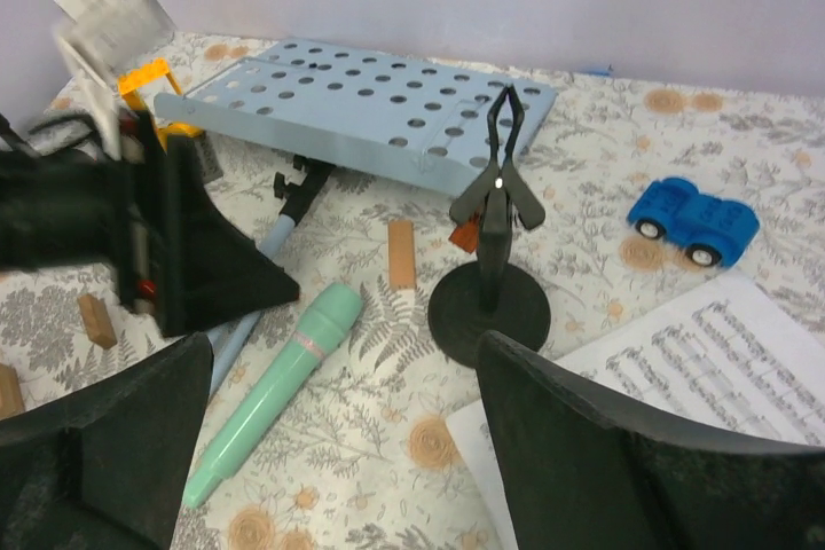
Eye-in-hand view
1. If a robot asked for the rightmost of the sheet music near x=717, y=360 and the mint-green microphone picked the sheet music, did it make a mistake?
no
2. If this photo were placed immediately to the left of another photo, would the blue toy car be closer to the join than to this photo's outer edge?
yes
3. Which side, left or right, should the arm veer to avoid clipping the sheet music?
left
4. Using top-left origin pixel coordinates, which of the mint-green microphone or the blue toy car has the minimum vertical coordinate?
the blue toy car
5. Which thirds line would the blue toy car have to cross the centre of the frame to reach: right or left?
left
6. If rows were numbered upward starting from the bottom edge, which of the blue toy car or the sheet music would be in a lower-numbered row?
the sheet music
